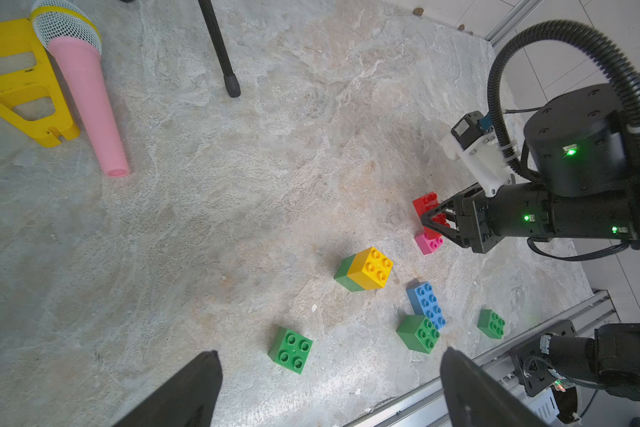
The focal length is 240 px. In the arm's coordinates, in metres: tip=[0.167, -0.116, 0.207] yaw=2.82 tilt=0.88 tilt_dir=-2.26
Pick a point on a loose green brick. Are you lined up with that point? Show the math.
Loose green brick: at (290, 349)
Where the gripper would land if lowered vertically: (262, 330)
Gap right in the picture ≈ 0.024 m
Gap up in the picture ≈ -0.016 m
Picture right, in the arm's axes = (cos(yaw), sin(yaw)) = (cos(2.82), sin(2.82)) = (-0.949, 0.316)
Picture up, in the arm's axes = (-sin(yaw), cos(yaw)) = (-0.316, -0.949)
Move = gap right · picture right + gap up · picture up = 0.024 · (-0.949, 0.316) + (-0.016) · (-0.316, -0.949) = (-0.018, 0.023) m
Goal = tip + move = (0.167, -0.116) + (-0.018, 0.023) = (0.149, -0.093) m
Length of the move = √((-0.018)² + 0.023²) = 0.029 m
Lined up (within 0.02 m)? 0.029 ≥ 0.02, so no
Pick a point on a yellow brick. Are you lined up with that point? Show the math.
Yellow brick: at (371, 267)
Where the gripper would land if lowered vertically: (262, 330)
Gap right in the picture ≈ 0.099 m
Gap up in the picture ≈ 0.058 m
Picture right, in the arm's axes = (cos(yaw), sin(yaw)) = (cos(2.82), sin(2.82)) = (-0.949, 0.316)
Picture up, in the arm's axes = (-sin(yaw), cos(yaw)) = (-0.316, -0.949)
Move = gap right · picture right + gap up · picture up = 0.099 · (-0.949, 0.316) + 0.058 · (-0.316, -0.949) = (-0.112, -0.024) m
Goal = tip + move = (0.167, -0.116) + (-0.112, -0.024) = (0.055, -0.140) m
Length of the move = √((-0.112)² + (-0.024)²) = 0.115 m
Lined up (within 0.02 m)? 0.115 ≥ 0.02, so no
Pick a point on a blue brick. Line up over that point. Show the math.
Blue brick: at (427, 302)
Where the gripper would land if lowered vertically: (262, 330)
Gap right in the picture ≈ 0.223 m
Gap up in the picture ≈ 0.027 m
Picture right, in the arm's axes = (cos(yaw), sin(yaw)) = (cos(2.82), sin(2.82)) = (-0.949, 0.316)
Picture up, in the arm's axes = (-sin(yaw), cos(yaw)) = (-0.316, -0.949)
Move = gap right · picture right + gap up · picture up = 0.223 · (-0.949, 0.316) + 0.027 · (-0.316, -0.949) = (-0.220, 0.045) m
Goal = tip + move = (0.167, -0.116) + (-0.220, 0.045) = (-0.053, -0.071) m
Length of the move = √((-0.220)² + 0.045²) = 0.225 m
Lined up before the move (within 0.02 m)? 0.225 ≥ 0.02, so no
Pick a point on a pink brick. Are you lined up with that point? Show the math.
Pink brick: at (428, 243)
Where the gripper would land if lowered vertically: (262, 330)
Gap right in the picture ≈ 0.241 m
Gap up in the picture ≈ 0.111 m
Picture right, in the arm's axes = (cos(yaw), sin(yaw)) = (cos(2.82), sin(2.82)) = (-0.949, 0.316)
Picture up, in the arm's axes = (-sin(yaw), cos(yaw)) = (-0.316, -0.949)
Move = gap right · picture right + gap up · picture up = 0.241 · (-0.949, 0.316) + 0.111 · (-0.316, -0.949) = (-0.264, -0.029) m
Goal = tip + move = (0.167, -0.116) + (-0.264, -0.029) = (-0.097, -0.145) m
Length of the move = √((-0.264)² + (-0.029)²) = 0.266 m
Lined up (within 0.02 m)? 0.266 ≥ 0.02, so no
